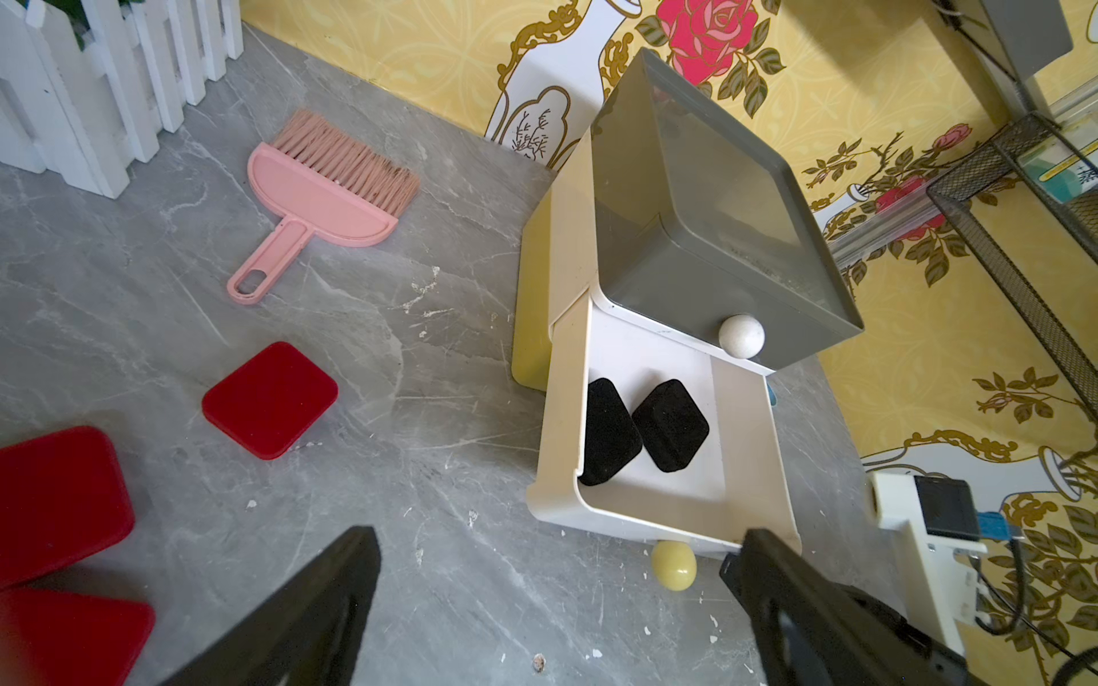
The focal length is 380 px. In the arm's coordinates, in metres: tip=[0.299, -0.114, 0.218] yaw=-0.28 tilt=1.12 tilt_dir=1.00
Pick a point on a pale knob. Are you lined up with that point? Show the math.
Pale knob: pixel (741, 336)
Spot straight below the gripper: (385, 577)
Gap right in the image ≈ 0.171 m
Gap up in the image ≈ 0.129 m
Image right, in the arm's axes = (cos(yaw), sin(yaw)) = (cos(-0.28), sin(-0.28)) = (0.961, -0.276)
Image up, in the arm's axes = (-sin(yaw), cos(yaw)) = (0.276, 0.961)
Move = gap right × image right + gap up × image up = 0.171 × (0.961, -0.276) + 0.129 × (0.276, 0.961) = (0.200, 0.077) m
New position = tip + move = (0.299, -0.114) + (0.200, 0.077) = (0.499, -0.037) m
Distance to move = √(0.200² + 0.077²) = 0.214 m
Lined up (within 0.02 m)? 0.214 ≥ 0.02, so no
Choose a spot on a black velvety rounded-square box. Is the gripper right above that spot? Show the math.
Black velvety rounded-square box: pixel (669, 420)
Spot straight below the gripper: (385, 577)
Gap right in the image ≈ 0.173 m
Gap up in the image ≈ 0.099 m
Image right, in the arm's axes = (cos(yaw), sin(yaw)) = (cos(-0.28), sin(-0.28)) = (0.961, -0.276)
Image up, in the arm's axes = (-sin(yaw), cos(yaw)) = (0.276, 0.961)
Move = gap right × image right + gap up × image up = 0.173 × (0.961, -0.276) + 0.099 × (0.276, 0.961) = (0.194, 0.047) m
New position = tip + move = (0.299, -0.114) + (0.194, 0.047) = (0.493, -0.067) m
Distance to move = √(0.194² + 0.047²) = 0.200 m
Lined up (within 0.02 m)? 0.200 ≥ 0.02, so no
